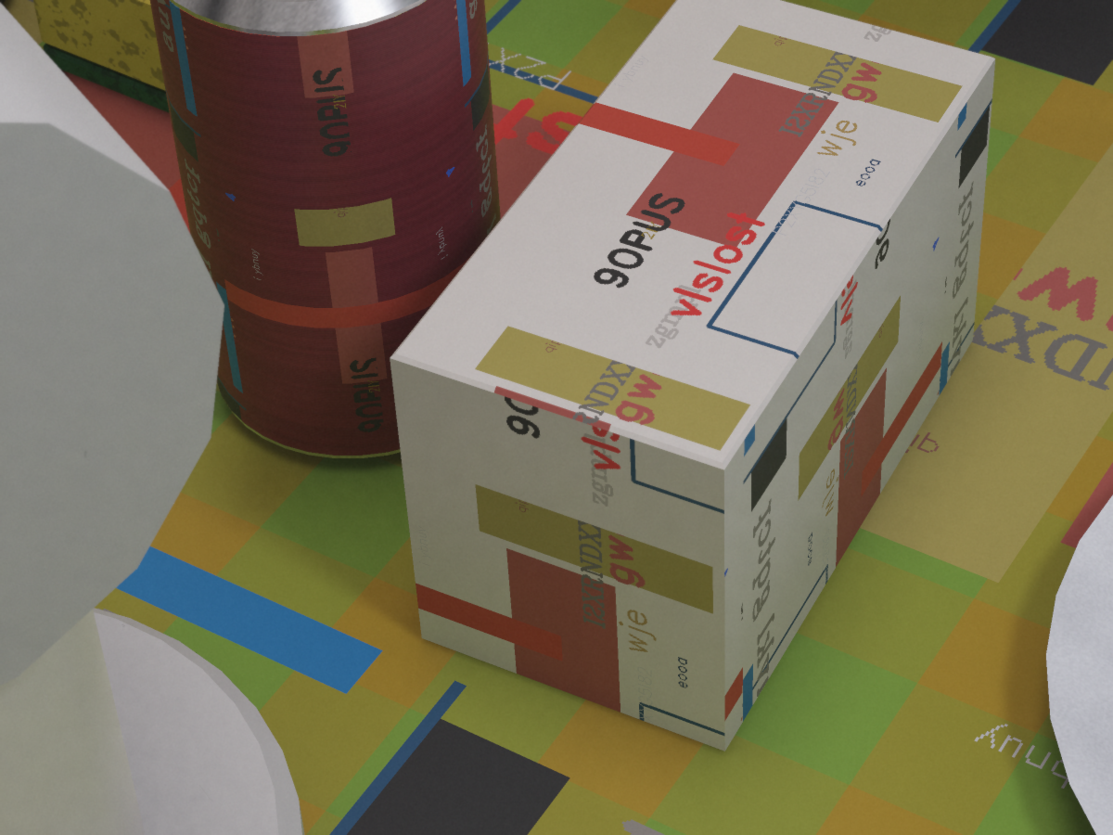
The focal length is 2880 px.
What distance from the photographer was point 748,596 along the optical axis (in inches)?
21.48

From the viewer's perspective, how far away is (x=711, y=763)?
1.844 ft

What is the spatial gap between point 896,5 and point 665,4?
59mm

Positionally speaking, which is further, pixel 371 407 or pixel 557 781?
pixel 371 407

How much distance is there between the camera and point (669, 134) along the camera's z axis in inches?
22.61

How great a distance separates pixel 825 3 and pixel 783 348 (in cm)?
23.0

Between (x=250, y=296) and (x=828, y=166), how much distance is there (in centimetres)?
12.3

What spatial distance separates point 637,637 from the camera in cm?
55.2

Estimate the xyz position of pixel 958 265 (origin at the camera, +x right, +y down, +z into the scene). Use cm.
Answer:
(8.6, -3.2, 61.2)

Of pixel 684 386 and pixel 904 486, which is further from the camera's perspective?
pixel 904 486

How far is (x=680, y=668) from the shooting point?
1.812 feet

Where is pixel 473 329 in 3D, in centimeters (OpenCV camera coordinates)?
(-1.5, -1.6, 53.6)

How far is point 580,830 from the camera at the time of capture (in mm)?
552

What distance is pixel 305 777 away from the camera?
56.4 centimetres

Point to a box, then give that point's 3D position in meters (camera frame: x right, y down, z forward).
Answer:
(695, 357), at (0.025, -0.011, 0.528)

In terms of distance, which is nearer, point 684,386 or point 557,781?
point 684,386

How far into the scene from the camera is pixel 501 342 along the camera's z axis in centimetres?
53.3

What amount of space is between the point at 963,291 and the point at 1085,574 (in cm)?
8.0
